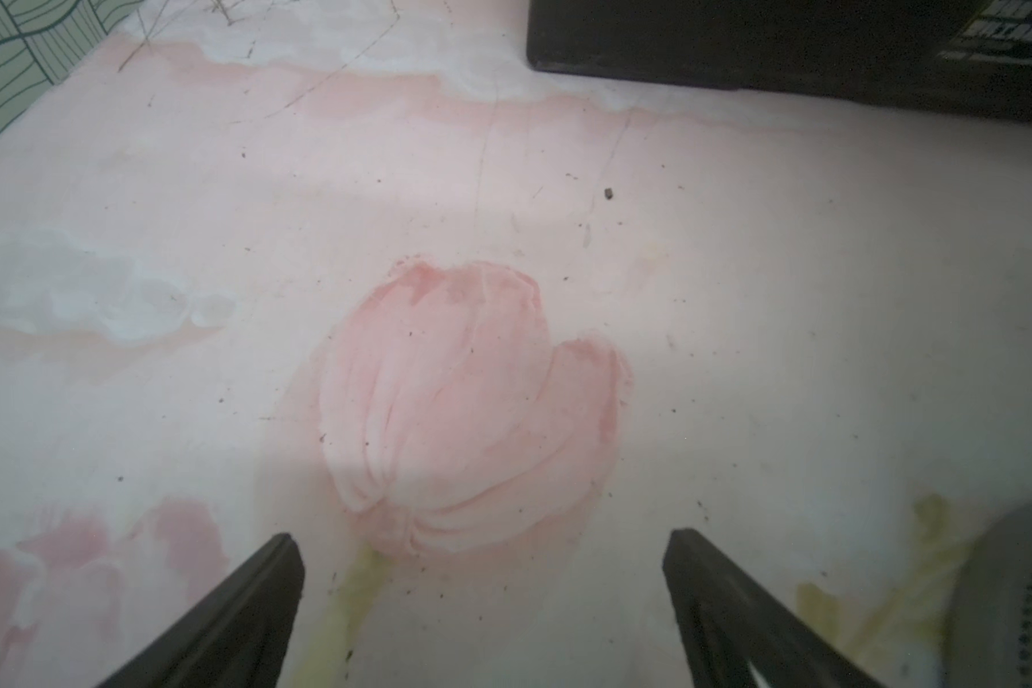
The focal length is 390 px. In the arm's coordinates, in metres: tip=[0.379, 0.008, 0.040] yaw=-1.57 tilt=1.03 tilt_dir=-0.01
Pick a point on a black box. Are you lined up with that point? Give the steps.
Black box: at (746, 42)
Spot straight below the gripper: (483, 560)
Error right in the image ≈ 0.139 m
Error up in the image ≈ 0.226 m
Image right, in the arm's axes = (cos(yaw), sin(yaw)) = (cos(-1.57), sin(-1.57)) = (0.001, -1.000)
Image up, in the arm's axes = (-sin(yaw), cos(yaw)) = (1.000, 0.001)
Move = error right × image right + error up × image up = 0.139 × (0.001, -1.000) + 0.226 × (1.000, 0.001) = (0.226, -0.139) m
Target = tip + move = (0.379, 0.008) + (0.226, -0.139) = (0.605, -0.131) m
Length of the move = √(0.226² + (-0.139)²) = 0.265 m
Lined up (within 0.02 m)? 0.265 ≥ 0.02, so no
